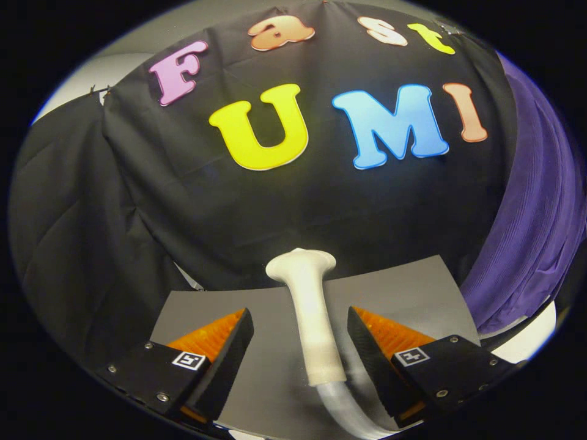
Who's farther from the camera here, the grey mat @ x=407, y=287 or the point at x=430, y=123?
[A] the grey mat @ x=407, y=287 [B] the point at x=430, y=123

[B] the point at x=430, y=123

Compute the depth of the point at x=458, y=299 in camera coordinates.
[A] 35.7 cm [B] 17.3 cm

[B] 17.3 cm

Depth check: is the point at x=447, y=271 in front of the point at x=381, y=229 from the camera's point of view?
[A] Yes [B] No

[A] Yes

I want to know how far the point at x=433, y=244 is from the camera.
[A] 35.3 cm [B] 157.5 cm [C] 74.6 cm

[C] 74.6 cm

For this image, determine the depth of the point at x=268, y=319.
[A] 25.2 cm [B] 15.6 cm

[A] 25.2 cm

